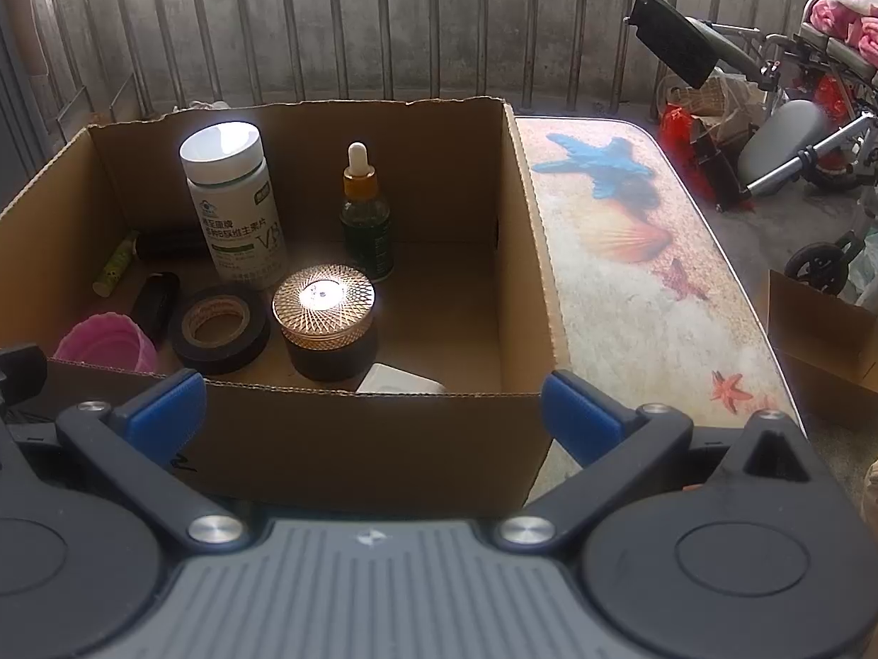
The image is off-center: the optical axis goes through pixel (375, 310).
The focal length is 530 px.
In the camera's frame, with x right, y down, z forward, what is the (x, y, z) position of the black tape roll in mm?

(-102, 51, 342)

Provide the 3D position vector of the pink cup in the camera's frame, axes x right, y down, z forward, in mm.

(-175, 62, 318)

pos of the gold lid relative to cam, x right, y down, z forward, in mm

(-25, 37, 286)

